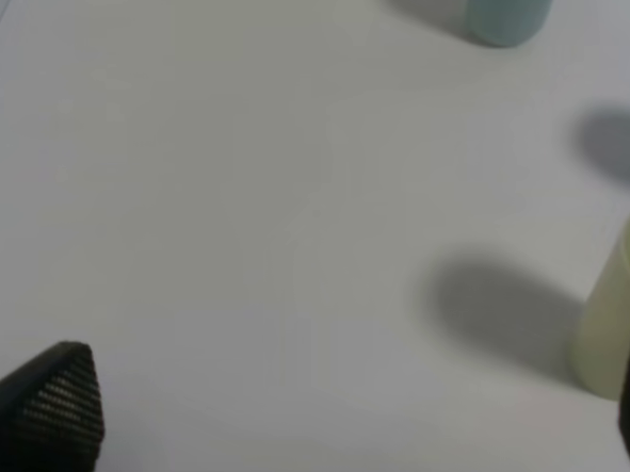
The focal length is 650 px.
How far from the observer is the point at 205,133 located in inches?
17.32

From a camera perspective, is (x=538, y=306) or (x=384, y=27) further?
(x=384, y=27)

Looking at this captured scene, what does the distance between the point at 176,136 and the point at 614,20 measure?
0.350 meters

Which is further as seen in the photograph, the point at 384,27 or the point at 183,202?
the point at 384,27

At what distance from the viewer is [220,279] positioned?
1.198 ft

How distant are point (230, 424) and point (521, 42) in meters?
0.351

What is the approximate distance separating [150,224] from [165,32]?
0.196 meters

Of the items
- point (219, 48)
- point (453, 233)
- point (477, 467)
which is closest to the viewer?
point (477, 467)

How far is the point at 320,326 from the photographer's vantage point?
0.346 meters

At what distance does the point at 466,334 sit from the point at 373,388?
5.9 centimetres

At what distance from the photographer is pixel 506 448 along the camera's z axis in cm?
30.6

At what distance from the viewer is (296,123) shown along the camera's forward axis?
1.459 ft

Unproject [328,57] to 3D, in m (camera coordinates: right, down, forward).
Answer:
(0.010, -0.135, 0.490)

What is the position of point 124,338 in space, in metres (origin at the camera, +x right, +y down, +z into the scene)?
(-0.100, 0.054, 0.343)

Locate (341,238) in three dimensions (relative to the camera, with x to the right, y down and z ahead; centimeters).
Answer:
(1.6, 0.1, 38.3)

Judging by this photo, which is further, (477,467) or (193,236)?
(193,236)

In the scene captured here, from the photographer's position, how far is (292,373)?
1.080 ft

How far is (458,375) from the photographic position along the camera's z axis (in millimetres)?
328

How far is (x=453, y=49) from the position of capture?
0.494 meters

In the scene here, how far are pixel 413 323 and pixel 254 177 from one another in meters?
0.141

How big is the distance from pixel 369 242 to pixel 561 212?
11.8 centimetres

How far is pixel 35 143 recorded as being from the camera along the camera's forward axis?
1.427ft

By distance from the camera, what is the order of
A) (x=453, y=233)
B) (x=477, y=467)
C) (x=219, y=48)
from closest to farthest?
(x=477, y=467) → (x=453, y=233) → (x=219, y=48)
